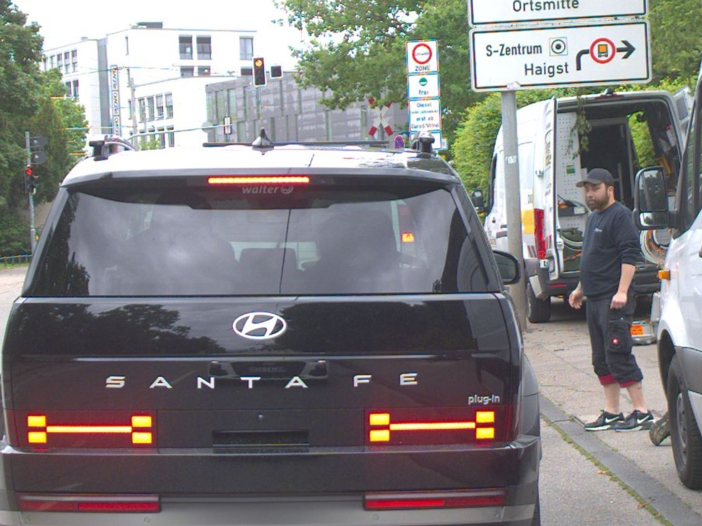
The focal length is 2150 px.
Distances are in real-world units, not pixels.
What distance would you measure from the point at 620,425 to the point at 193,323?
7.63 metres

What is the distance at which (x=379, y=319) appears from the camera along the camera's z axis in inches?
266

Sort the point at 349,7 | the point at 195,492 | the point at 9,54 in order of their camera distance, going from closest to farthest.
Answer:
the point at 195,492 < the point at 9,54 < the point at 349,7

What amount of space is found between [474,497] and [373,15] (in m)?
57.4

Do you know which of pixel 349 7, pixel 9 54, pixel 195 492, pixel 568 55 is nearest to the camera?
pixel 195 492

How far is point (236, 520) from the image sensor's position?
668 centimetres

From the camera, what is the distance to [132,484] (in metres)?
6.63

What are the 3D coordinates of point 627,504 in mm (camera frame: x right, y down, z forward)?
(1402, 1217, 10928)

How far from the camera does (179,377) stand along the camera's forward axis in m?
6.70

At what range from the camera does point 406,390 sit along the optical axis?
6.66m

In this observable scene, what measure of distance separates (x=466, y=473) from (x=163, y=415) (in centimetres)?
96

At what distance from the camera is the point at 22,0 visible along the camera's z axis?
6168 cm

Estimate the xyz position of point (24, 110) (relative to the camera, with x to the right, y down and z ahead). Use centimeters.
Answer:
(-943, -439, 6206)

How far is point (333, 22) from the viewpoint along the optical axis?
64.2 metres

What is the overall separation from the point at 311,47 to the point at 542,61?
42.2 meters

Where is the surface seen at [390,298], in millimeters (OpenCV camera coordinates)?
(123, 110, 6729)

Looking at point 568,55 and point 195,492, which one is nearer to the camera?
point 195,492

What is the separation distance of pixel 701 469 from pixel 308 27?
53689 millimetres

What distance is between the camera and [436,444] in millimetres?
6718

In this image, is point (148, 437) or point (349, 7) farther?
point (349, 7)

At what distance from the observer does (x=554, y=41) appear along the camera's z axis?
24.0 metres

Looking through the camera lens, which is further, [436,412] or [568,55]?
[568,55]

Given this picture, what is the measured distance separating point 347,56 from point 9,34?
10.9 metres
